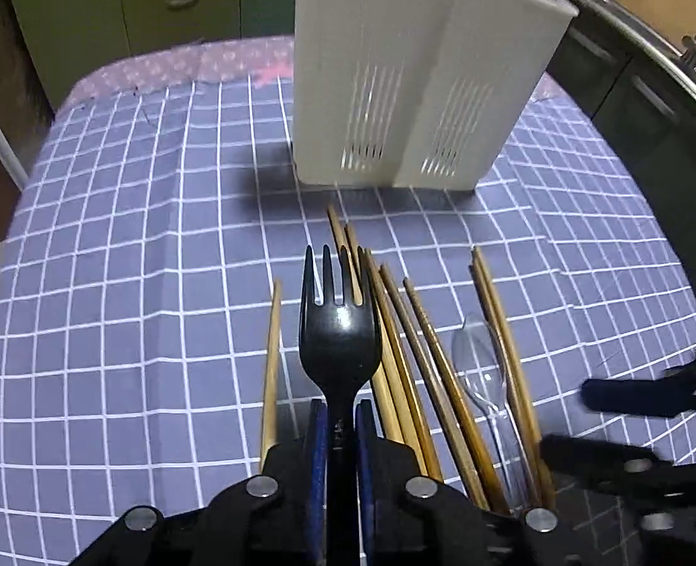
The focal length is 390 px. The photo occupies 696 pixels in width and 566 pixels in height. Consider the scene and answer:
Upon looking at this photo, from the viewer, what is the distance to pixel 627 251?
27.7 cm

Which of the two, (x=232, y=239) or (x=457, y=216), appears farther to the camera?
(x=457, y=216)

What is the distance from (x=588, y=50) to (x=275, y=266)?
0.846 metres

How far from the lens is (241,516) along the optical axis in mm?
60

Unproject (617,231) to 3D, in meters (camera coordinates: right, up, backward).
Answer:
(0.244, 0.053, -0.288)

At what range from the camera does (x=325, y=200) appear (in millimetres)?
251

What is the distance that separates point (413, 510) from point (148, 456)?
0.503 feet

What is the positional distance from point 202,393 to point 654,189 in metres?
0.867

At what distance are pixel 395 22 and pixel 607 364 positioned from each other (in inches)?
9.65

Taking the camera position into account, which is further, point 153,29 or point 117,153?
point 153,29

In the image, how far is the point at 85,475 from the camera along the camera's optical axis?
0.487 feet

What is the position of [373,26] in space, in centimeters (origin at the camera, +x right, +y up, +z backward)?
(1.2, 12.2, -15.3)

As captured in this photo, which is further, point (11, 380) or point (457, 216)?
point (457, 216)

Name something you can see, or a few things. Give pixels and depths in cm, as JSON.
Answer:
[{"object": "white slotted plastic caddy", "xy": [418, 70], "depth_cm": 17.8}]

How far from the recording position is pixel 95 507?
0.463 ft

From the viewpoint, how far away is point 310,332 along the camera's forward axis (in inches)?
4.76

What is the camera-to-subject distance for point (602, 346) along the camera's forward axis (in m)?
0.226

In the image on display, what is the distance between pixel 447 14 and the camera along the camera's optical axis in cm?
14.7
